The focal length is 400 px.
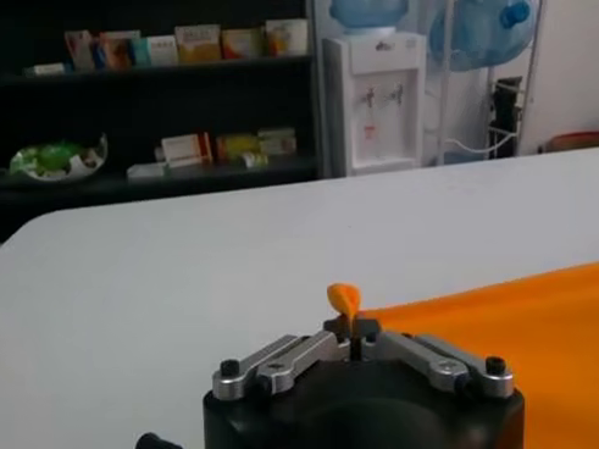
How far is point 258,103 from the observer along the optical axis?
1.646m

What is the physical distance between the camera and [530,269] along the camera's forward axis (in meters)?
0.289

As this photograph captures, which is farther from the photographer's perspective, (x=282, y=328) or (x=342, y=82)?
(x=342, y=82)

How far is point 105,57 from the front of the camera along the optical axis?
148.7cm

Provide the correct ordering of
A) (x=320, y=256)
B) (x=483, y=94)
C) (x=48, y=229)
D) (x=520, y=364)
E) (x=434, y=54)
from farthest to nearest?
(x=483, y=94)
(x=434, y=54)
(x=48, y=229)
(x=320, y=256)
(x=520, y=364)

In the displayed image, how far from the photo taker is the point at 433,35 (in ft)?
4.930

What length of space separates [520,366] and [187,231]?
30.6 centimetres

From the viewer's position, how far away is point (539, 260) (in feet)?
0.975

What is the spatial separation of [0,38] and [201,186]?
2.772 ft

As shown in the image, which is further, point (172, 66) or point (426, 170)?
point (172, 66)

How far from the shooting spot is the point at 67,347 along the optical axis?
273mm

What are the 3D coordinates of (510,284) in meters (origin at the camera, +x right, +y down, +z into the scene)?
(0.145, 0.041, 0.263)

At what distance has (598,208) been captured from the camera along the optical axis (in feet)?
1.172

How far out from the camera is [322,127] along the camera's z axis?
1623 millimetres

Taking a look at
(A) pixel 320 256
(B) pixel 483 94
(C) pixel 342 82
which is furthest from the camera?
(B) pixel 483 94

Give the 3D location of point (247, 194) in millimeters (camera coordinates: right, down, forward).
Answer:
(-59, -34, 464)

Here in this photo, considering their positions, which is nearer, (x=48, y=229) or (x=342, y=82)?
(x=48, y=229)

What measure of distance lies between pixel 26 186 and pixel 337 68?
1178 millimetres

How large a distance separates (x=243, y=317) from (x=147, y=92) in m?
1.533

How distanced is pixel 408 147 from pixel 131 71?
3.253ft

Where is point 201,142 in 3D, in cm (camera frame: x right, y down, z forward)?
(-38.5, -32.7, 163.4)

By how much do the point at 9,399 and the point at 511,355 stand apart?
30.0cm

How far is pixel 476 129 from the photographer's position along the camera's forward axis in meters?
1.844
